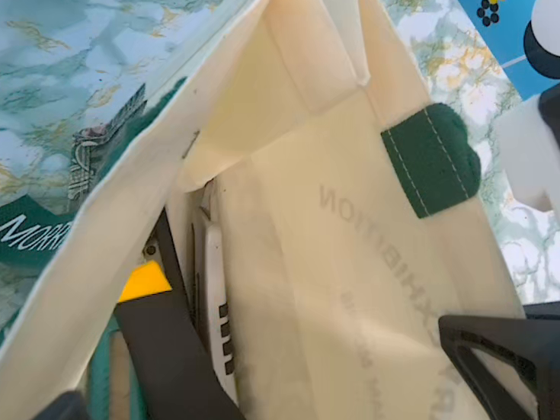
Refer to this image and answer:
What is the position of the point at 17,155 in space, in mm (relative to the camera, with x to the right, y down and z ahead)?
(-165, -36, 343)

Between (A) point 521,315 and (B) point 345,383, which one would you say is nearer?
(A) point 521,315

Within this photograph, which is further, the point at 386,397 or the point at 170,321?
the point at 170,321

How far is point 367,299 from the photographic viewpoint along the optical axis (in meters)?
0.273

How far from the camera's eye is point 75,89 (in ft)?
1.209

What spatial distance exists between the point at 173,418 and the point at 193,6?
0.294 m

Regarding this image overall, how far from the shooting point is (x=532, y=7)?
55.9cm

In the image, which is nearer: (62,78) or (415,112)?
(415,112)

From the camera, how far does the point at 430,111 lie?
0.683ft

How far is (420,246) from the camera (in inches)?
9.22

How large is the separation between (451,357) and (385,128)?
0.326ft

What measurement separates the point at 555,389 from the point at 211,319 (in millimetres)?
217

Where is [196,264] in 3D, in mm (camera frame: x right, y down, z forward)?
(-52, 30, 352)

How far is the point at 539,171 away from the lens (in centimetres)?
14.5

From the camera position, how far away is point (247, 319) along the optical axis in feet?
1.104

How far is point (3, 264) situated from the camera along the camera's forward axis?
322mm

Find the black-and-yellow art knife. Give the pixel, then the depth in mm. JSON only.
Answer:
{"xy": [196, 412], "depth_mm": 299}

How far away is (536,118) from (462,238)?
83mm
